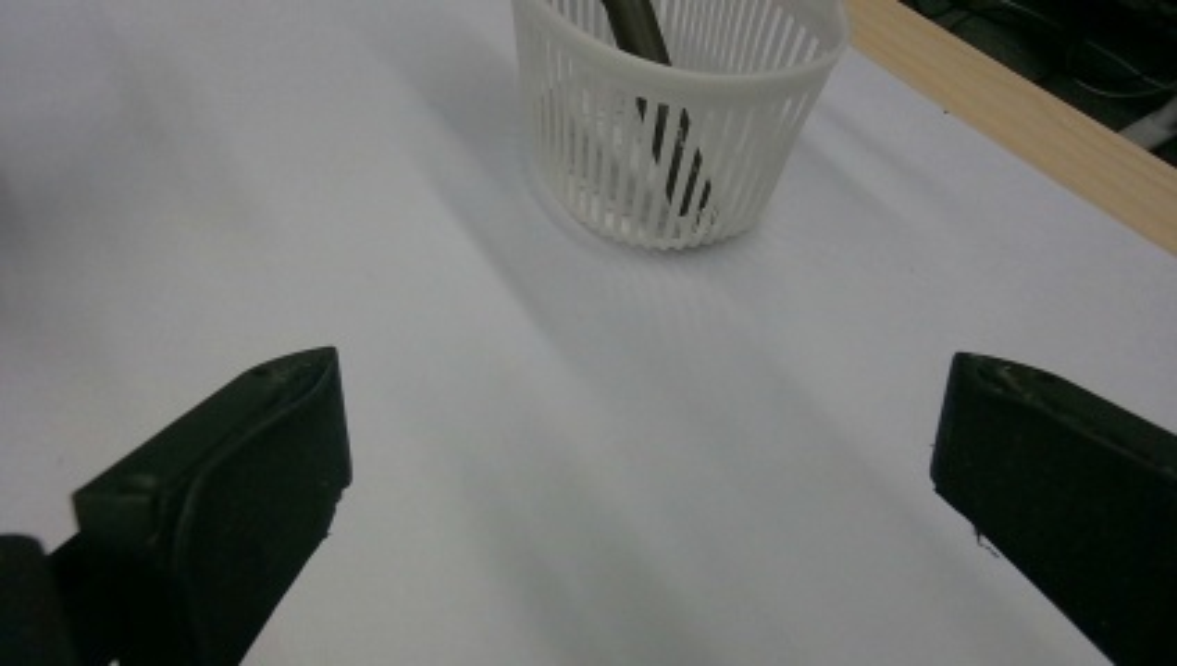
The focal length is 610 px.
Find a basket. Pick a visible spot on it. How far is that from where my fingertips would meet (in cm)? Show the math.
Where the fingertips would meet: at (635, 367), depth ~ 11.2 cm
Basket: at (664, 140), depth ~ 20.7 cm
Ahead = object depth - fingertip depth = 20.7 - 11.2 = 9.5 cm
Right of the fingertips ~ 1.8 cm
Down from the fingertips ~ -7.2 cm
Distance = sqrt(ahead**2 + right**2 + down**2) = sqrt(9.5**2 + 1.8**2 + (-7.2)**2) = 12.1 cm
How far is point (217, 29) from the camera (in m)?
0.34
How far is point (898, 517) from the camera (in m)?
0.20
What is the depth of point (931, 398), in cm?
22.9
